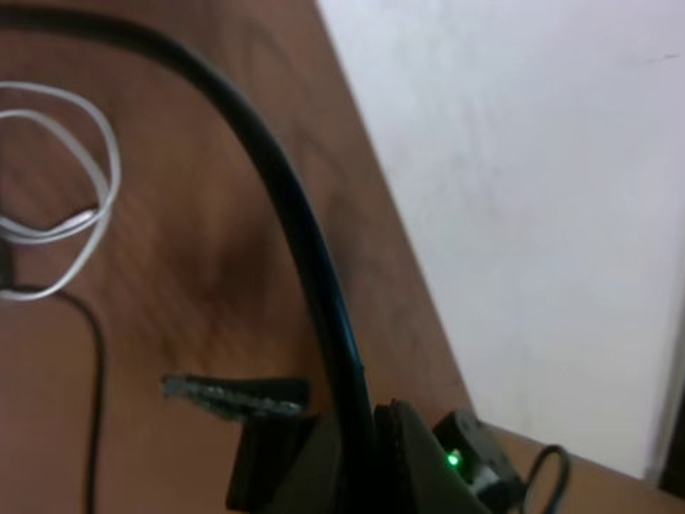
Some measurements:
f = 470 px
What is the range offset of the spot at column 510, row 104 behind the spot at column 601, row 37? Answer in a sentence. The extra depth of the spot at column 510, row 104 over the spot at column 601, row 37 is 3.5 inches.
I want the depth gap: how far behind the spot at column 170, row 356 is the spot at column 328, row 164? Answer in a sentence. Depth-wise, the spot at column 328, row 164 exceeds the spot at column 170, row 356 by 4.6 inches.
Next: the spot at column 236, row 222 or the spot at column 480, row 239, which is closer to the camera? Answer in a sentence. Of the spot at column 236, row 222 and the spot at column 480, row 239, the camera is closer to the spot at column 236, row 222.
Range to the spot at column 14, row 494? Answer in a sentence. The distance between the lens and the spot at column 14, row 494 is 13.1 inches.
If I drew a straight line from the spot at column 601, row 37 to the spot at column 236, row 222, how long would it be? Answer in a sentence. The 3D distance between the spot at column 601, row 37 and the spot at column 236, row 222 comes to 13.9 inches.
